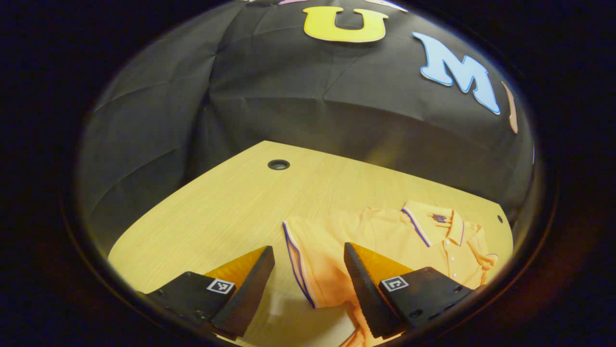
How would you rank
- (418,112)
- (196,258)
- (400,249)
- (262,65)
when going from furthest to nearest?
(262,65)
(418,112)
(400,249)
(196,258)

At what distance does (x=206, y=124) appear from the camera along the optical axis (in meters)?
0.604

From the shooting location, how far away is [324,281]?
0.143 meters

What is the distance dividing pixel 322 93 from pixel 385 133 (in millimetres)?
236

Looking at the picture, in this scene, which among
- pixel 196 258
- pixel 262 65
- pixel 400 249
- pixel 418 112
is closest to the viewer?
pixel 196 258

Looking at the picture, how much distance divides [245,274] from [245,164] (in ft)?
1.150

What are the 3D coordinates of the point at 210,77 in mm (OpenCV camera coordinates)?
(-488, -564, 490)

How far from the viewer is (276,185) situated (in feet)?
1.061

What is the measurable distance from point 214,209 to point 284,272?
0.171 m

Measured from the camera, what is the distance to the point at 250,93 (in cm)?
48.5

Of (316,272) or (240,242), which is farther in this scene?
(240,242)

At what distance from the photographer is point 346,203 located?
0.954 feet

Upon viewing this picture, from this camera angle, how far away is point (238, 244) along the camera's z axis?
0.606 feet

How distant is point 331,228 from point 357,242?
0.165 ft

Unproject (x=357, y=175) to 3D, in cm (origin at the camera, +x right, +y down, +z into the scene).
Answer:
(13.0, -0.5, 39.0)

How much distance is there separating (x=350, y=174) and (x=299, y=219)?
20.8 centimetres

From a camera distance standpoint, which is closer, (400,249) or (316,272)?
(316,272)

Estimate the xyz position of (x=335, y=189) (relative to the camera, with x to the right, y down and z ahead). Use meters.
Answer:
(0.059, 0.029, 0.330)

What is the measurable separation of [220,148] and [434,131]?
0.885 meters

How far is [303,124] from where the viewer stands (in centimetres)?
48.2

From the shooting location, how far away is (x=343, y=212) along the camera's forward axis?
0.266m

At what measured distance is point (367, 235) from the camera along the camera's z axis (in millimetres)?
219

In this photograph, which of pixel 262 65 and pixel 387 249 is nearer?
pixel 387 249
